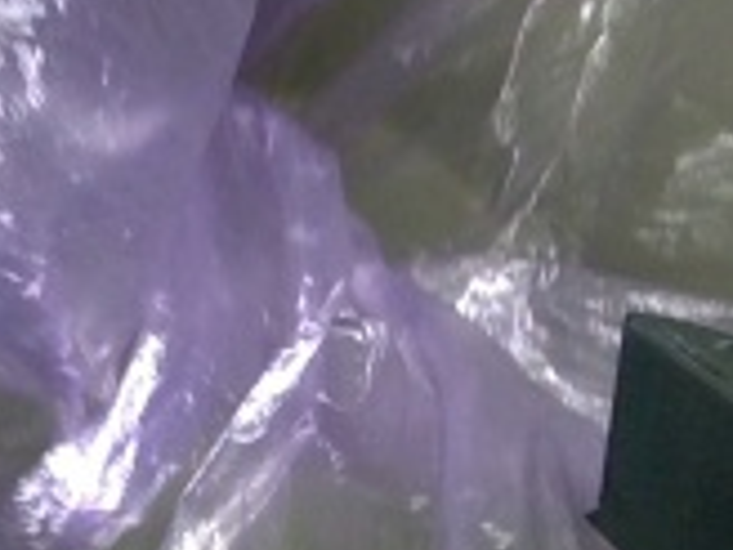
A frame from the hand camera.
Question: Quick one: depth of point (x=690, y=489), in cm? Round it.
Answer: About 9cm from the camera.

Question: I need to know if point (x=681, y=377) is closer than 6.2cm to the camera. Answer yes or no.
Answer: No

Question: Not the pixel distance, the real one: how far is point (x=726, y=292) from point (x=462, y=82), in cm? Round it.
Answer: 6cm

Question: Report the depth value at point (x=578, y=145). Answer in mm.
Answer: Around 167mm.

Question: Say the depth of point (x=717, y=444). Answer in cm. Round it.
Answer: That's 9cm.

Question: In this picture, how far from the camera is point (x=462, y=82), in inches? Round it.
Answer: Maybe 7in.

